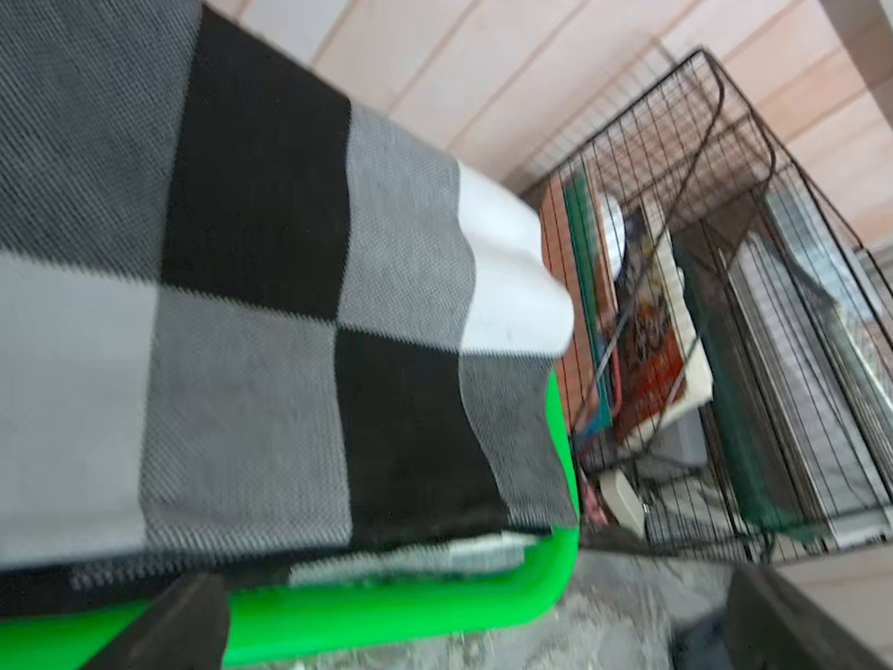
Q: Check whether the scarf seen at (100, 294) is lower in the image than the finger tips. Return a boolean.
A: False
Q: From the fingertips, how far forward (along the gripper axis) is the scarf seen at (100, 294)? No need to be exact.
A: 11 centimetres
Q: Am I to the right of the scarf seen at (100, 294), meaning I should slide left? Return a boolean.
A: True
